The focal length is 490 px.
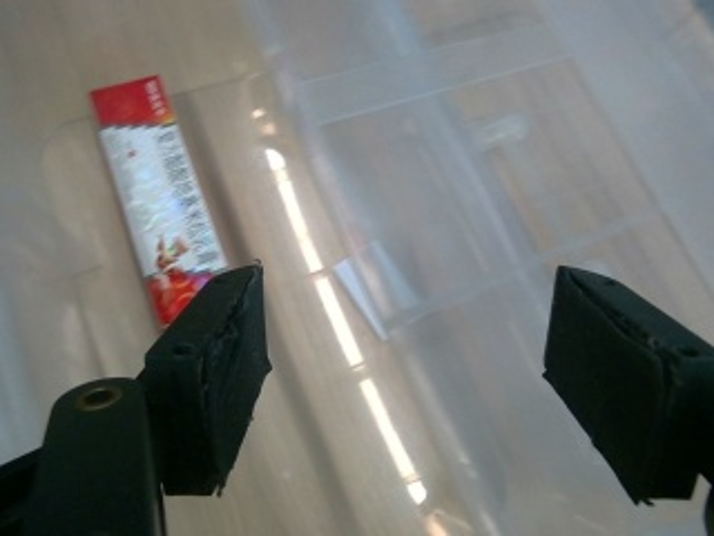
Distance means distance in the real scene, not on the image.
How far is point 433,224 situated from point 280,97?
0.426 ft

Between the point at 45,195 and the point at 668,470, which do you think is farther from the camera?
the point at 45,195

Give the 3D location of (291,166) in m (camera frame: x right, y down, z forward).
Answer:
(-0.041, -0.063, 0.302)

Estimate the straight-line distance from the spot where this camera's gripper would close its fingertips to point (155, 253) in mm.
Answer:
175

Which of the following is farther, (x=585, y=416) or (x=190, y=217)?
(x=190, y=217)

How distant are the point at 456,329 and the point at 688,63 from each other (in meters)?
0.309

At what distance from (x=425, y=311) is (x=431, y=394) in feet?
0.156

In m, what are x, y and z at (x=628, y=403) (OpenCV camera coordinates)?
(0.044, 0.022, 0.077)

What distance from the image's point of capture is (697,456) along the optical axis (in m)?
0.071

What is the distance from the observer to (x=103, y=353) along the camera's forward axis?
253mm

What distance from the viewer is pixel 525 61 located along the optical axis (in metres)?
0.359

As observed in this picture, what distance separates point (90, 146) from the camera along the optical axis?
0.940 ft

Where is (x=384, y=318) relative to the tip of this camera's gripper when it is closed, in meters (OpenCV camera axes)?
(0.006, 0.023, 0.169)

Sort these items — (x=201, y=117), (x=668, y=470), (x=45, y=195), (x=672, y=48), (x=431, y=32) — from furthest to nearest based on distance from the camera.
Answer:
(x=672, y=48) > (x=431, y=32) > (x=201, y=117) > (x=45, y=195) > (x=668, y=470)

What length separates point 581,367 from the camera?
0.090 meters

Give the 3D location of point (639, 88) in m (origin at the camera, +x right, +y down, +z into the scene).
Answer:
(0.219, -0.139, 0.370)

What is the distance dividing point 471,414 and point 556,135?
206mm

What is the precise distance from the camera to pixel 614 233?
12.84 inches

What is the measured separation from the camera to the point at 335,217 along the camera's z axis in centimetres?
29.6

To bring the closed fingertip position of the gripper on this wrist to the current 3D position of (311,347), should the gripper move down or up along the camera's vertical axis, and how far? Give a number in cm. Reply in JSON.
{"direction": "down", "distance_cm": 3.8}

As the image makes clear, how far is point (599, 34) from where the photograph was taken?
14.96 inches

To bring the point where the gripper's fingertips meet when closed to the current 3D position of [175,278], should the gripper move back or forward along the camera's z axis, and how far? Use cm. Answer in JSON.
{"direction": "forward", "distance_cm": 13.0}

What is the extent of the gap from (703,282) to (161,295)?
0.344m

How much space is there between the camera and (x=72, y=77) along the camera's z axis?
298 mm

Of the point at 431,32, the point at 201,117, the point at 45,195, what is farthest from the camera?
the point at 431,32

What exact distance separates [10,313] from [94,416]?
23.8 centimetres

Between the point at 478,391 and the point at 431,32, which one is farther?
the point at 431,32
